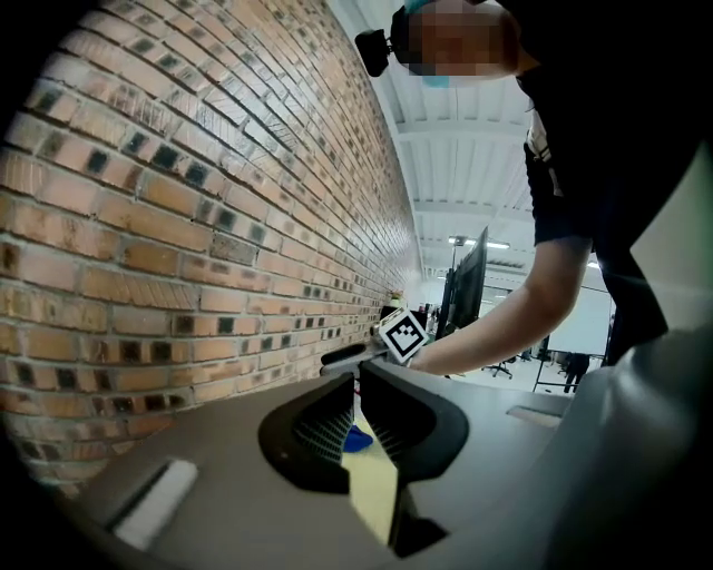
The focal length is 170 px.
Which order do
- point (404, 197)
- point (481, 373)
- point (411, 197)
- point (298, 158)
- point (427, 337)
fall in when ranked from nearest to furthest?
1. point (427, 337)
2. point (298, 158)
3. point (404, 197)
4. point (411, 197)
5. point (481, 373)

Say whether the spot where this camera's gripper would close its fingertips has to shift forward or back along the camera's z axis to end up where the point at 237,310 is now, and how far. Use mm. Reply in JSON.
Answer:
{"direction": "forward", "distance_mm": 263}

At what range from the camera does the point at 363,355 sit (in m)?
0.28

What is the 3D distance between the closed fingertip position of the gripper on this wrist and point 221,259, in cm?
39.4

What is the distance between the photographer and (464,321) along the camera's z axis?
1.07 meters

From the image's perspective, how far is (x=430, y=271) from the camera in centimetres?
473.8

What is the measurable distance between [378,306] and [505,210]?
2941 mm

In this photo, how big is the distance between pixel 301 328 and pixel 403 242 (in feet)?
6.17

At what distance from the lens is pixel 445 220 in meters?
3.19

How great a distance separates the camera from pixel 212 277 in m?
0.31

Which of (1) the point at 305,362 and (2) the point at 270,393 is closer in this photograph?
(2) the point at 270,393

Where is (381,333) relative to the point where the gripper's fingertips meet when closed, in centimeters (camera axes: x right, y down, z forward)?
(3.2, 2.9, 15.4)

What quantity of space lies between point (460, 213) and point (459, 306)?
2185 millimetres

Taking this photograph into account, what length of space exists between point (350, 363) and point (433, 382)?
204 millimetres

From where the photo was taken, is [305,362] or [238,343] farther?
[305,362]

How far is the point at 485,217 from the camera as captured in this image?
254.2 cm

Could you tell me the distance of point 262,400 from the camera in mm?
65

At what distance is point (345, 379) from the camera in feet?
0.32

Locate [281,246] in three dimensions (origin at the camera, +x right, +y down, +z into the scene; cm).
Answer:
(-22.7, -10.8, 47.5)

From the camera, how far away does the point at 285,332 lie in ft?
1.75

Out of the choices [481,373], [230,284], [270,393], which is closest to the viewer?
[270,393]

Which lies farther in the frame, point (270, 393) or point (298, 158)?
point (298, 158)

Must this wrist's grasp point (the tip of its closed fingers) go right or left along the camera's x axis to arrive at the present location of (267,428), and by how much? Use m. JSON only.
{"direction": "left", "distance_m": 0.042}

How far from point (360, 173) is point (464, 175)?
2.07 meters

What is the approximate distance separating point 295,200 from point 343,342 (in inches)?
30.38

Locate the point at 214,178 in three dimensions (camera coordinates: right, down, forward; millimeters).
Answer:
(-307, -225, 263)

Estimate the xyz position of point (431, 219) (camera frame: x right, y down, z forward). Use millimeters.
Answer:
(1594, -1337, 3291)
